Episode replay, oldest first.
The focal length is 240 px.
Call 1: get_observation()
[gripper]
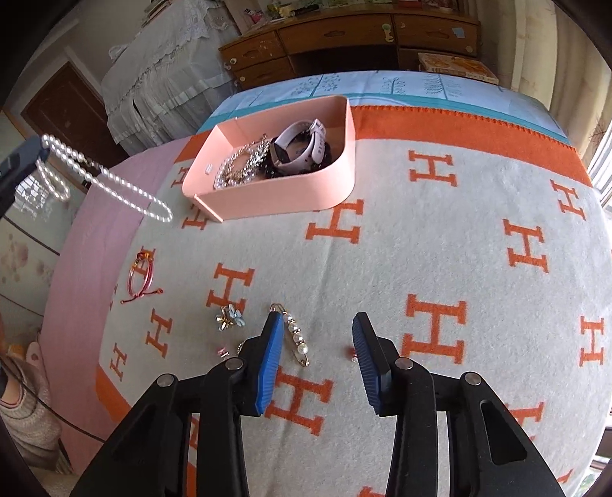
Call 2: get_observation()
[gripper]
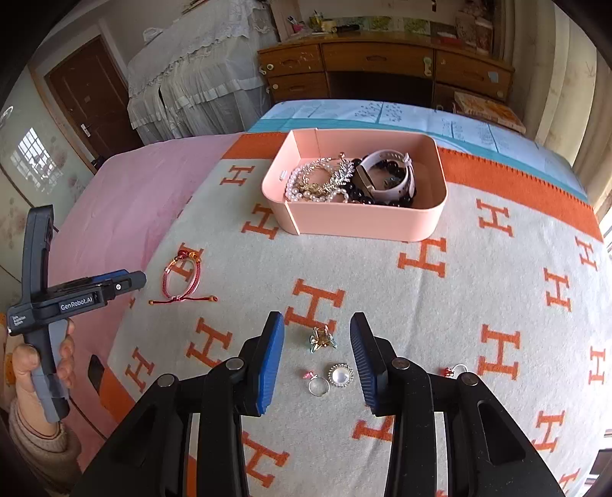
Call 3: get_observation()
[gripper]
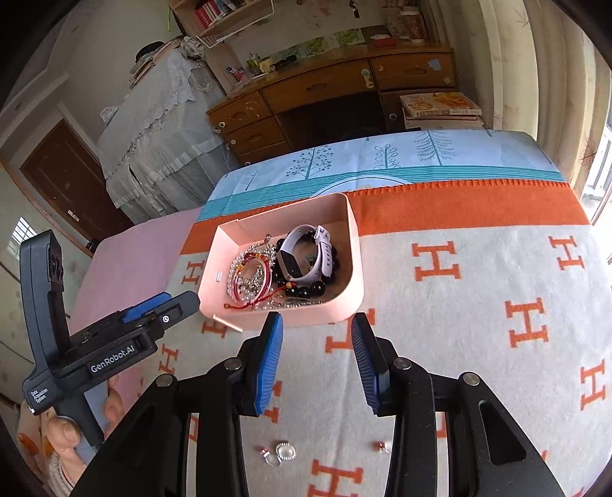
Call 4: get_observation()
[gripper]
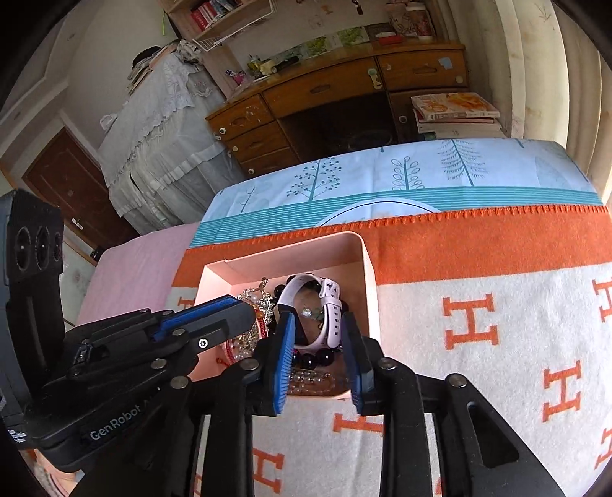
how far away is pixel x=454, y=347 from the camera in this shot 15.1 cm
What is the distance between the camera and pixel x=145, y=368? 6.5 cm
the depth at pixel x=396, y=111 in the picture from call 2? 34.7 cm
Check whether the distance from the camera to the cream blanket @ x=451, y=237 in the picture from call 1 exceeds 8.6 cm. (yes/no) yes
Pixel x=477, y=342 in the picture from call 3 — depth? 16.0 cm
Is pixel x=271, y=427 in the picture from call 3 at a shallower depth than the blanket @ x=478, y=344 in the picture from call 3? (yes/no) no
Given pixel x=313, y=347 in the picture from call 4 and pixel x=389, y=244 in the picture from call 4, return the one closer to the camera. pixel x=313, y=347 in the picture from call 4
